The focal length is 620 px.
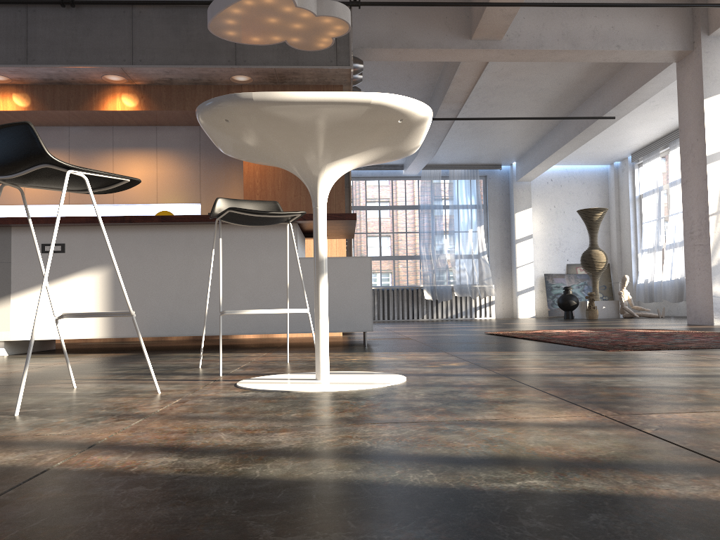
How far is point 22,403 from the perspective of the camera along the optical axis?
1.89m

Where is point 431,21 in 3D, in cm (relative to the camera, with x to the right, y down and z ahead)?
(53, -312, 742)

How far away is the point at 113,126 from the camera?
23.3 feet

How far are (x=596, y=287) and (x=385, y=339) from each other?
8.74 m

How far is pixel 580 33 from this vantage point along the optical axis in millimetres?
7543

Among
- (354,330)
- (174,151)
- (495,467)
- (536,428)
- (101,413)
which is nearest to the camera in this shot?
(495,467)

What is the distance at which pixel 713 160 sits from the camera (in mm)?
7407

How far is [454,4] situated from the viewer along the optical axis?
6.26m

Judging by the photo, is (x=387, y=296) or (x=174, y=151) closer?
(x=174, y=151)

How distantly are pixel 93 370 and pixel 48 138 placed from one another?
5.12 m

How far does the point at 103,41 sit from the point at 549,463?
21.4ft

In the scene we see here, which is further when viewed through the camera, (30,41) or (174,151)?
(174,151)

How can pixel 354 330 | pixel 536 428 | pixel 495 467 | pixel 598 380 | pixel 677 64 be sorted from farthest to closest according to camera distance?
pixel 677 64 > pixel 354 330 > pixel 598 380 > pixel 536 428 > pixel 495 467

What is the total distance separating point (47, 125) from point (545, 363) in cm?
655

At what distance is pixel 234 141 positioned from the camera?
7.28ft

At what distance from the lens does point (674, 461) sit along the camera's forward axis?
3.31ft

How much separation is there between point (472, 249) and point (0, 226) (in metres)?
12.5

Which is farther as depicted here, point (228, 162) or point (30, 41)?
point (228, 162)

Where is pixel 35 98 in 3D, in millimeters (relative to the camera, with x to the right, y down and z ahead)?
(-3682, -1938, 6529)

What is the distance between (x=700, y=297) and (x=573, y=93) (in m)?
4.79

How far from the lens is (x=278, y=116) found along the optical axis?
2.00 m

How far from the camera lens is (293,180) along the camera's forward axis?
6.66 m

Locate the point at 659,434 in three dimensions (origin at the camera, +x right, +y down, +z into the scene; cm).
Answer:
(53, 30, 122)
